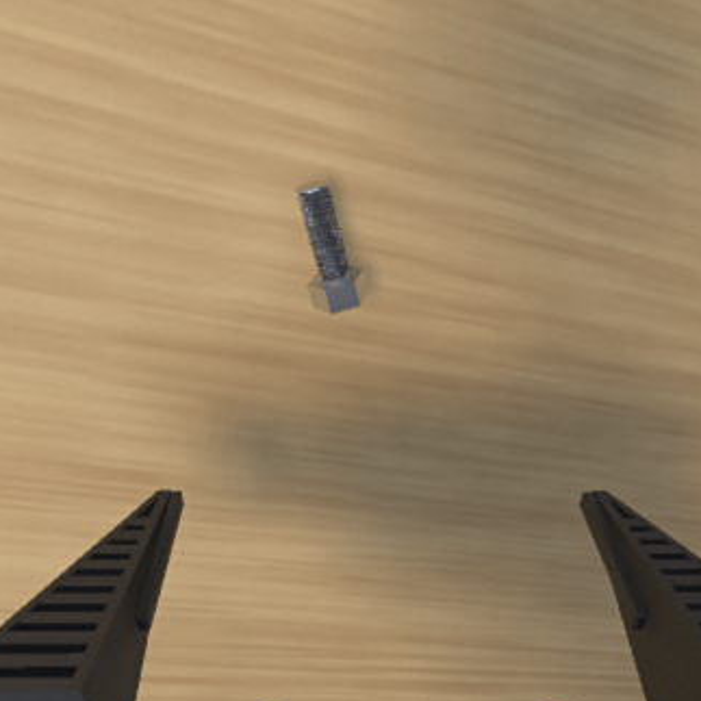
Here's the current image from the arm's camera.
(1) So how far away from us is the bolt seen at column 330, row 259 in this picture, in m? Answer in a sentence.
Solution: The estimated depth of the bolt seen at column 330, row 259 from the camera is 0.139 m.
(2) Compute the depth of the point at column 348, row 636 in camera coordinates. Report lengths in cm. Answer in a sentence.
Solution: From the lens, the point at column 348, row 636 is about 21.1 cm away.
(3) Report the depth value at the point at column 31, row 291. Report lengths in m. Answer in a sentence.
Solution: The point at column 31, row 291 sits 0.141 m from the camera.
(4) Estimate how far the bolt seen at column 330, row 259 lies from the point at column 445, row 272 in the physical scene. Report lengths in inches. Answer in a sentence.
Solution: Taking depth into account, the point at column 445, row 272 and the bolt seen at column 330, row 259 are 1.3 in apart.
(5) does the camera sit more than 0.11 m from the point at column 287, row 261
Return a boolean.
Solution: true
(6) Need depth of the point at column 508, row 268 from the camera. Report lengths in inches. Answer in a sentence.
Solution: The range from the camera to the point at column 508, row 268 is 6.3 in.
